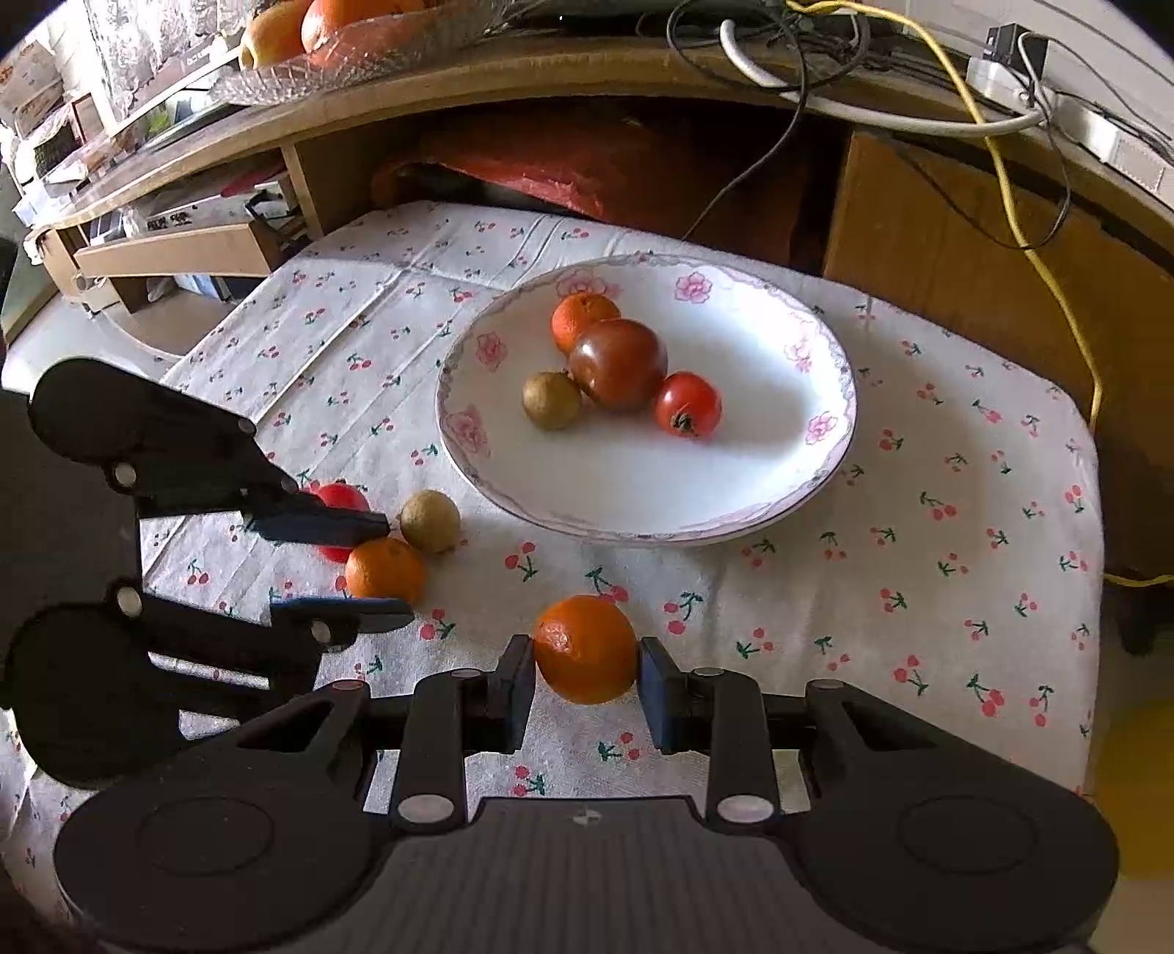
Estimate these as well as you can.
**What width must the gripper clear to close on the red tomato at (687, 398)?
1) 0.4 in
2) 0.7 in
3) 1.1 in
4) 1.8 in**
3

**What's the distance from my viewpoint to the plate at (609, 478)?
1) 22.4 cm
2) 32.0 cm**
1

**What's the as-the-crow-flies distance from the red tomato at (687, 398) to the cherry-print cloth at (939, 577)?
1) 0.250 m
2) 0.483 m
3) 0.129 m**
3

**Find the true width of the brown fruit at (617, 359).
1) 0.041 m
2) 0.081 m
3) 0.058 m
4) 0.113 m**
1

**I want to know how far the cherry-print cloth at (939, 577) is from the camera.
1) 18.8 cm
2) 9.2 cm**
1

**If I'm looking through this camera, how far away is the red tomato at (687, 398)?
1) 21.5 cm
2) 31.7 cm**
1

